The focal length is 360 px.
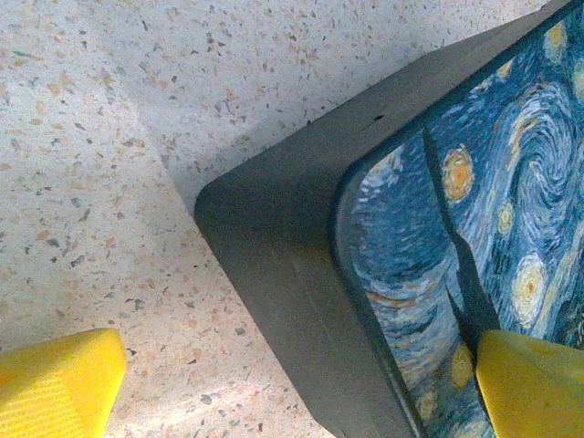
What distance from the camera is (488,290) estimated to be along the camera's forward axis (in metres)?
0.092

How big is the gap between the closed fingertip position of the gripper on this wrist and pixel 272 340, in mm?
39

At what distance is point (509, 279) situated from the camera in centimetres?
9.8

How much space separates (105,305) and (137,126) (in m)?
0.056

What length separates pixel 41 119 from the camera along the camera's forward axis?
0.097 metres

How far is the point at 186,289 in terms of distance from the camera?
0.123 m

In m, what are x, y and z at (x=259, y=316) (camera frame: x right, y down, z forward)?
(-0.011, 0.034, 0.123)

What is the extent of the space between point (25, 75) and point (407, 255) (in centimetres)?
10.8

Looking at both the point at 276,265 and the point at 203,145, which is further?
the point at 203,145

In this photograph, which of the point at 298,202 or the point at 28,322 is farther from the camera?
the point at 28,322

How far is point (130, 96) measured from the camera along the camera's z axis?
0.110m

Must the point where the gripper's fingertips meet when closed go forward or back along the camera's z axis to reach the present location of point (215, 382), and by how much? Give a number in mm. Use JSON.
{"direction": "forward", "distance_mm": 37}

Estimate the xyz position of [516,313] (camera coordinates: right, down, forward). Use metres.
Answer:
(0.065, 0.027, 0.102)

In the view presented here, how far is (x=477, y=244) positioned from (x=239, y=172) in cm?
7.0

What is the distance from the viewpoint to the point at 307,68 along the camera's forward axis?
0.148 metres

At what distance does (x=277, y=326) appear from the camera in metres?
0.113

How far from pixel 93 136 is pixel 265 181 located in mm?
58

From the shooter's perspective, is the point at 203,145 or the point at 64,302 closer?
the point at 64,302

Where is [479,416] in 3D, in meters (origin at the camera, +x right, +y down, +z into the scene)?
(0.049, 0.052, 0.093)

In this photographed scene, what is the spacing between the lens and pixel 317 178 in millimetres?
67

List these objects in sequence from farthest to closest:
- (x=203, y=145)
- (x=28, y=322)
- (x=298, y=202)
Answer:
(x=203, y=145) > (x=28, y=322) > (x=298, y=202)

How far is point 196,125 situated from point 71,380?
83 mm

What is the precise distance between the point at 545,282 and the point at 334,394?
76mm

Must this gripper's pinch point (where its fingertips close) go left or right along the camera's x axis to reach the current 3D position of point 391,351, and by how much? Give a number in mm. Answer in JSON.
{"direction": "right", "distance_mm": 19}

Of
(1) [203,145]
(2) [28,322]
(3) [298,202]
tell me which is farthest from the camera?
(1) [203,145]

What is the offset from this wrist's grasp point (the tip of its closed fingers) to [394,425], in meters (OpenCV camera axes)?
(0.023, 0.014, -0.011)

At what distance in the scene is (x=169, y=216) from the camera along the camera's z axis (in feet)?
0.388
